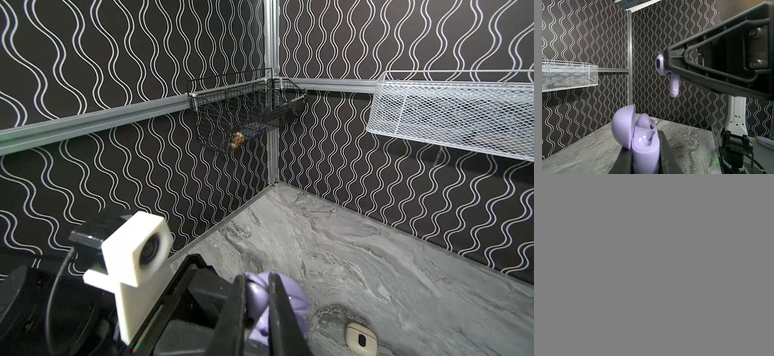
Prompt: The lavender charging case at (646, 151) or the spot at pixel (565, 102), which one's closer?
Response: the lavender charging case at (646, 151)

Prompt: What's the camera's distance to the spot at pixel (738, 136) (centimeters)?
Response: 41.9 centimeters

Prompt: How far apart are the spot at pixel (710, 110) and the lavender charging case at (646, 151) in real space, point to point (centimeters)?
Response: 79.5 centimeters

Prompt: Roughly how far is the spot at pixel (650, 60) from the spot at pixel (565, 102) in the actual scene (centimeters)?
Response: 67.6 centimeters

Prompt: Determine whether the spot at pixel (710, 110) is located at a distance greater than 95 centimeters from the camera.
Response: no

Prompt: Next: the spot at pixel (607, 95) or the spot at pixel (650, 60), which is closer to the camera?
Response: the spot at pixel (607, 95)

